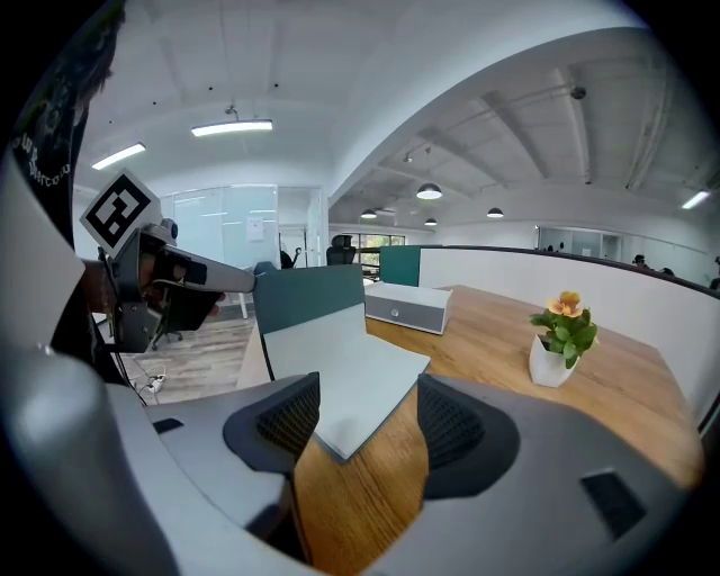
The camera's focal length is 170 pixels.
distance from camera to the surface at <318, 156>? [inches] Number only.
117.5

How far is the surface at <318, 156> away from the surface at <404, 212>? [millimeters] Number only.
3507

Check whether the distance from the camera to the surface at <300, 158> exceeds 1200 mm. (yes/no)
yes

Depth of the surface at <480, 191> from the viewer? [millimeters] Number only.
4265

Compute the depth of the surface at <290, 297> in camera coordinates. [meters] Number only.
0.203

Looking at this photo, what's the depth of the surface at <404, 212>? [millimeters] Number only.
5571

